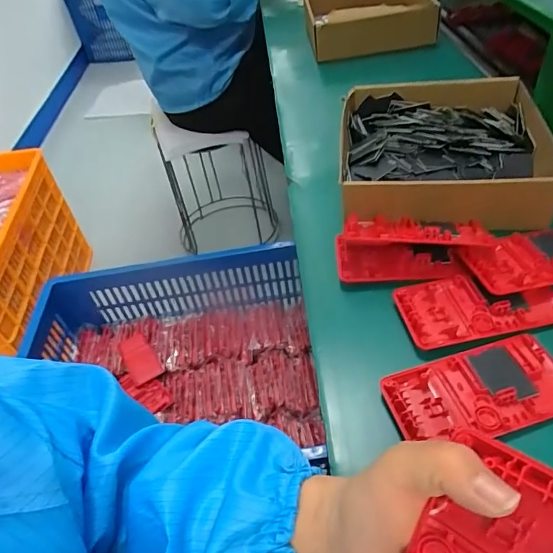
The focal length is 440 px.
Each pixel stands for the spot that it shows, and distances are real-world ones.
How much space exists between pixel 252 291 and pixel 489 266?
29.33 inches

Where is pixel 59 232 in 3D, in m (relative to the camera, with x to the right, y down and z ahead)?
(-0.716, -0.144, 1.507)

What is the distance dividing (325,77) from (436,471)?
712mm

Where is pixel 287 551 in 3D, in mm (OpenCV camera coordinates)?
(5, 138, 218)

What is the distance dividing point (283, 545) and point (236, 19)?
102.2 centimetres

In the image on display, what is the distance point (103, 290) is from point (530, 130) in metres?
0.859

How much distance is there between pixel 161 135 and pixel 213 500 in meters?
1.190

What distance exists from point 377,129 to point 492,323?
0.878 ft

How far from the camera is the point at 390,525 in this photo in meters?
0.185

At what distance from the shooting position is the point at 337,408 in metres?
0.425

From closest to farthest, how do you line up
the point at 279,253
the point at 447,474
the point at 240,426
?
the point at 447,474 → the point at 240,426 → the point at 279,253

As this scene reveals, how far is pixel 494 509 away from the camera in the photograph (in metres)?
0.150

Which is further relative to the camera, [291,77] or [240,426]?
[291,77]

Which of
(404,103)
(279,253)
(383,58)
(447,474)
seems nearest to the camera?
(447,474)

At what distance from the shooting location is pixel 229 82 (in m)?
1.098

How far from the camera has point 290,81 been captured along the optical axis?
0.684 meters

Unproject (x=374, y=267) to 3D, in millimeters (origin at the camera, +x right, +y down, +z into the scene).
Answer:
(85, -8, 377)

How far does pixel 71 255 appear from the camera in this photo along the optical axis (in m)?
1.586

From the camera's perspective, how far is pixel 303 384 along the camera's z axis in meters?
0.915

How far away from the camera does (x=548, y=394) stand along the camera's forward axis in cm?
28.1

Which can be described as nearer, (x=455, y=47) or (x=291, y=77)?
(x=291, y=77)

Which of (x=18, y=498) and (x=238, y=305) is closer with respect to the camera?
(x=18, y=498)

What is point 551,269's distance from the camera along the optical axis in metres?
0.346
